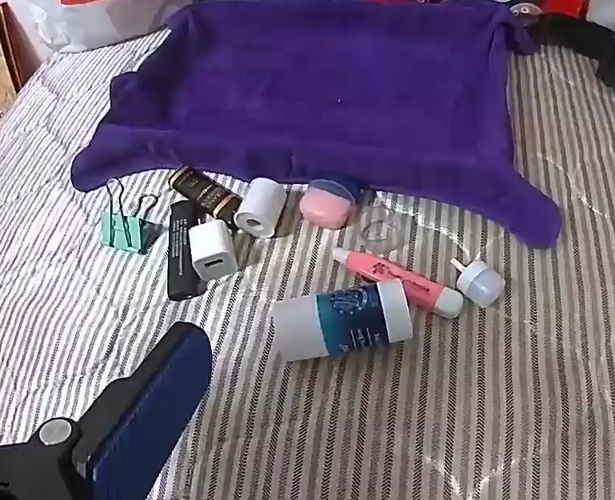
How far from the camera would you say the mint binder clip at x=123, y=233 is?
A. 0.359 m
B. 0.735 m
Answer: A.
For my depth test, please say which of the purple towel at x=315, y=92 and the surface at x=286, y=276 is the farther object.
A. the surface at x=286, y=276
B. the purple towel at x=315, y=92
Answer: B.
Distance of the surface at x=103, y=92 from camera < 0.2 m?
A. Yes
B. No
Answer: B.
How far from the camera would you say the surface at x=497, y=329 is?
A. 0.277 m
B. 0.189 m
Answer: A.
